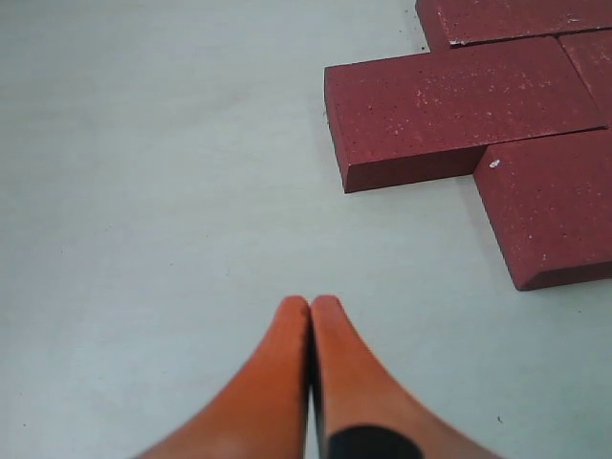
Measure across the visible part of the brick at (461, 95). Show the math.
Real size: about 12.1 cm
Endpoints: (455, 51), (473, 171)
Size in pixels = sqrt((473 - 455)^2 + (171 - 51)^2) = 121 px
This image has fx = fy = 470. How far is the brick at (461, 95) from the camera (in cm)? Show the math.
Distance = focal length * real size / size in pixels = 470 * 12.1 / 121 = 47.0 cm
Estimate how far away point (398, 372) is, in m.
0.37
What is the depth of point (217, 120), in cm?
49.4
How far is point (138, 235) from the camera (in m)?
0.43
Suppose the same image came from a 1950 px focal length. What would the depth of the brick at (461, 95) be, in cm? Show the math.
Distance = focal length * real size / size in pixels = 1950 * 12.1 / 121 = 195.0 cm
